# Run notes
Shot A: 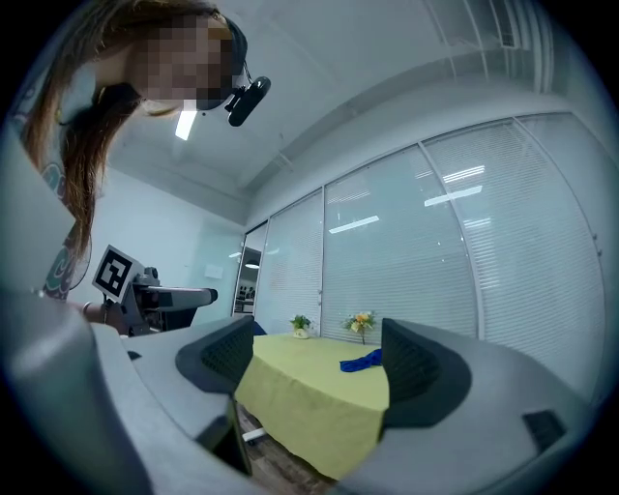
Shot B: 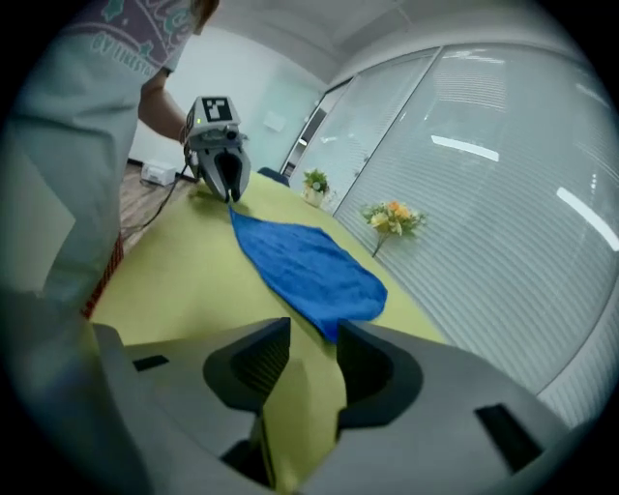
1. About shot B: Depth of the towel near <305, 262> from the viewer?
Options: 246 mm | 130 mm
246 mm
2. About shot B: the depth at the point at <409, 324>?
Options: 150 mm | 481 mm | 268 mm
268 mm
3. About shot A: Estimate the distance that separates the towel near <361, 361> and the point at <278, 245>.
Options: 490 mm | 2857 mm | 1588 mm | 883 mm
1588 mm
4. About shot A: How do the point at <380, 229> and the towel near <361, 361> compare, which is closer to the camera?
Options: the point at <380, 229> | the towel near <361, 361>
the towel near <361, 361>
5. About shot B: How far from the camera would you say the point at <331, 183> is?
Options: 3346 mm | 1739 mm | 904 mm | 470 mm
904 mm
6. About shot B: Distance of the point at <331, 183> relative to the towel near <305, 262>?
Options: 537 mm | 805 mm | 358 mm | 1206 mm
805 mm
